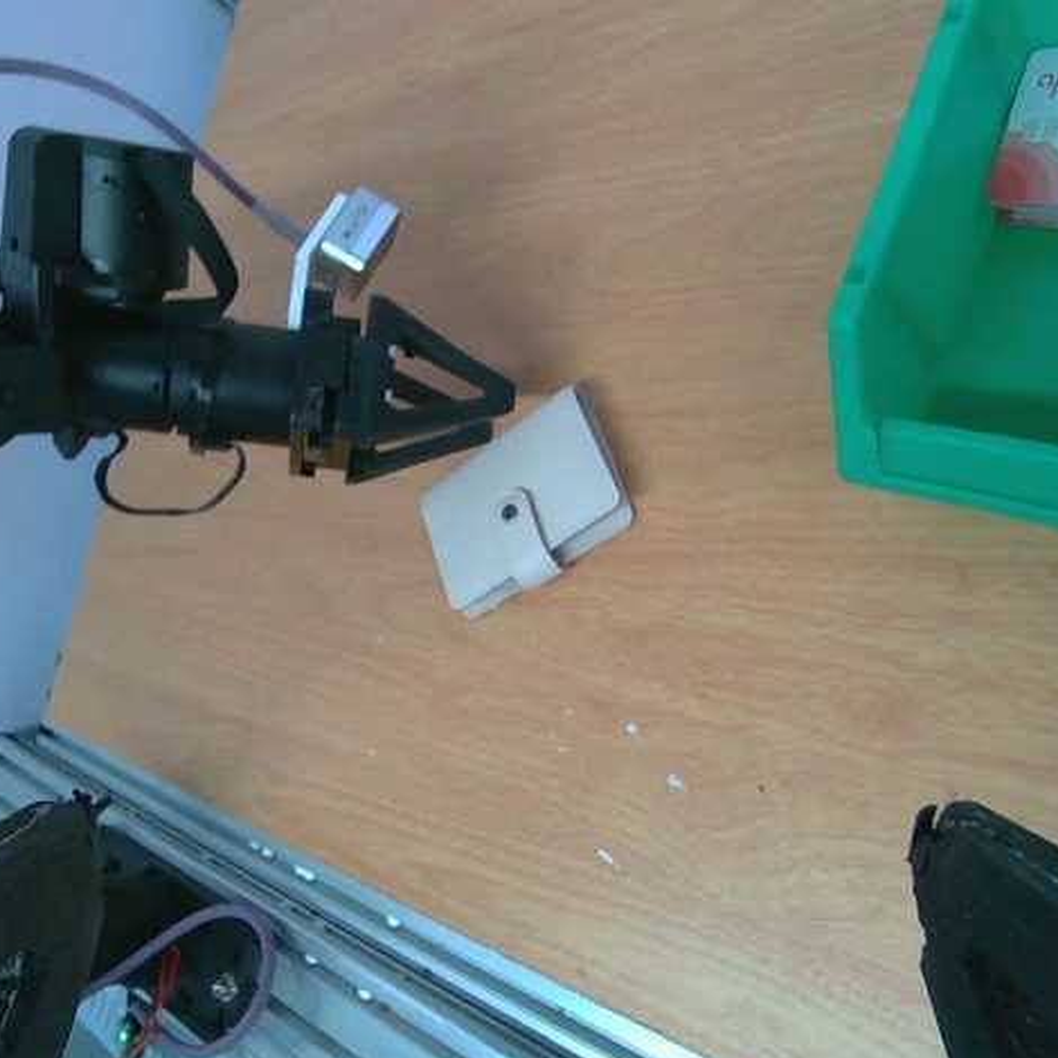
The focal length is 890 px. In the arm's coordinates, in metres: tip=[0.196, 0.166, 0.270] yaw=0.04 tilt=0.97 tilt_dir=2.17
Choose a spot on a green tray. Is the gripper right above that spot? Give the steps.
Green tray: at (1032, 372)
Spot straight below the gripper: (994, 838)
Offset right in the image ≈ 0.037 m
Offset up in the image ≈ 0.158 m
Image right, in the arm's axes = (cos(yaw), sin(yaw)) = (cos(0.04), sin(0.04)) = (0.999, 0.040)
Image up, in the arm's axes = (-sin(yaw), cos(yaw)) = (-0.040, 0.999)
Move = offset right × image right + offset up × image up = 0.037 × (0.999, 0.040) + 0.158 × (-0.040, 0.999) = (0.031, 0.159) m
Target = tip + move = (0.196, 0.166) + (0.031, 0.159) = (0.227, 0.325) m
Distance to move = √(0.031² + 0.159²) = 0.162 m
Lined up (within 0.02 m)? 0.162 ≥ 0.02, so no
